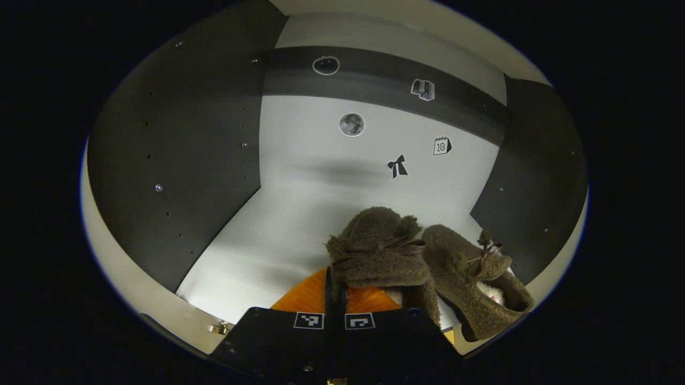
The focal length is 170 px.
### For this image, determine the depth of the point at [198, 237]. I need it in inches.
Roughly 6 in

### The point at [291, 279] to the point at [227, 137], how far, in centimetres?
Roughly 22 cm

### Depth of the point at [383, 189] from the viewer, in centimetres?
Roughly 35 cm

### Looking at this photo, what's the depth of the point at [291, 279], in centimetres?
Roughly 17 cm

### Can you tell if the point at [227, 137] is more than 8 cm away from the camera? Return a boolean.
True

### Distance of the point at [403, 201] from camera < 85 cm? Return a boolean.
True

